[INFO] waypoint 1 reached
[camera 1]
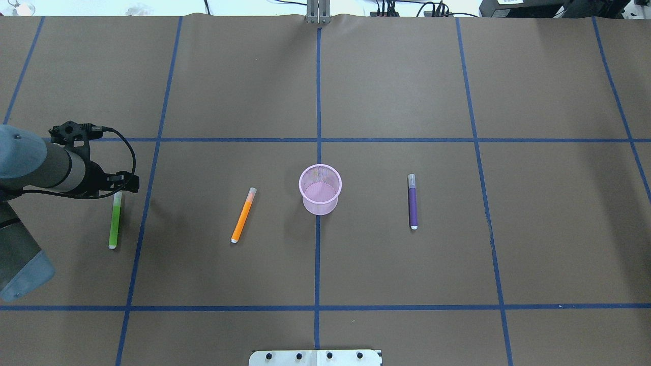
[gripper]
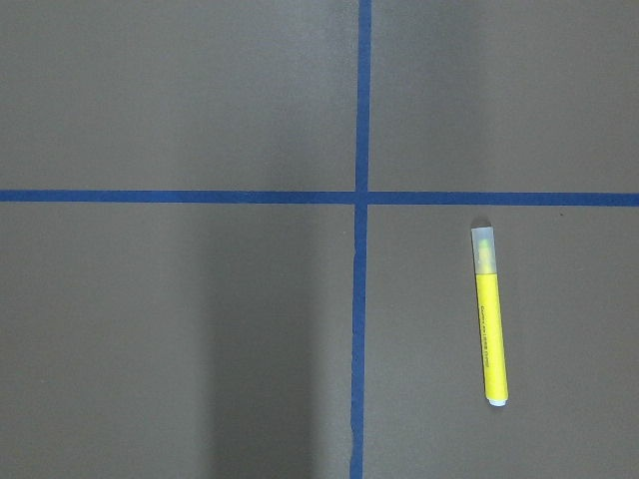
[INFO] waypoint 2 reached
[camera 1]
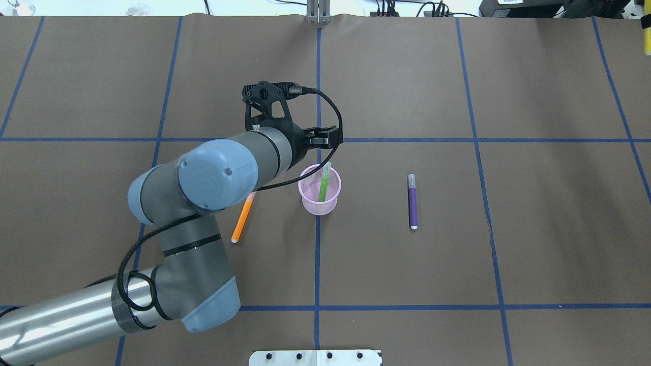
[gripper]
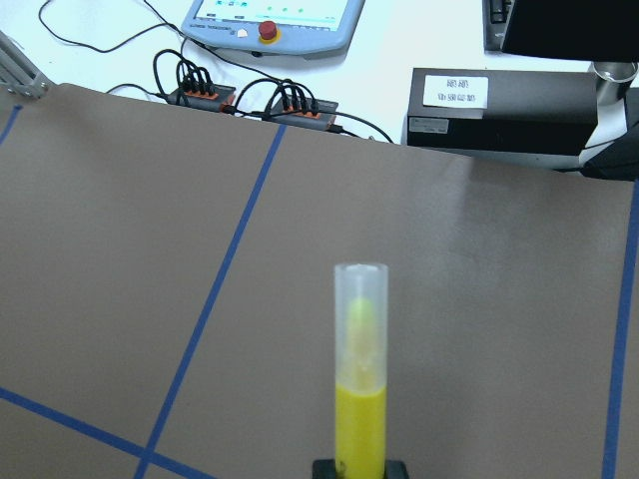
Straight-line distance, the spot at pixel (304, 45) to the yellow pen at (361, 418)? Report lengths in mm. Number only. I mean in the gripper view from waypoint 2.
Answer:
685
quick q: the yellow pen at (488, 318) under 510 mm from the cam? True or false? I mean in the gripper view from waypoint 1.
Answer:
true
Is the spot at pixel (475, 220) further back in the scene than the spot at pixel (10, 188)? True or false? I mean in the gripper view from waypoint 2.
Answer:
false
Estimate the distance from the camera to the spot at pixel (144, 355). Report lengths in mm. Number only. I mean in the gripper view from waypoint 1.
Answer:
382
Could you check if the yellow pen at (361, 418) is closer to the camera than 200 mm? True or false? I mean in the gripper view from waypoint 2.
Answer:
true
